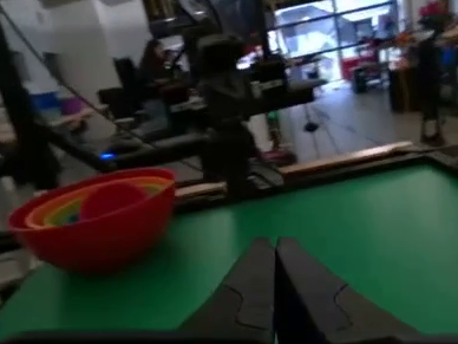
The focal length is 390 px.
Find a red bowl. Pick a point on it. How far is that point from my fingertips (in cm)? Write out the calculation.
Where the fingertips would meet: pixel (272, 252), depth ≈ 10.9 cm
Red bowl: pixel (98, 244), depth ≈ 50.0 cm
Ahead = object depth - fingertip depth = 50.0 - 10.9 = 39.1 cm
Right of the fingertips ≈ -19.0 cm
Down from the fingertips ≈ 5.7 cm
Straight-line distance = sqrt(ahead^2 + right^2 + down^2) = sqrt(39.1^2 + (-19.0)^2 + 5.7^2) = 43.8 cm
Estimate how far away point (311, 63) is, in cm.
507.6
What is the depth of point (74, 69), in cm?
476.9
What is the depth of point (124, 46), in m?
4.915
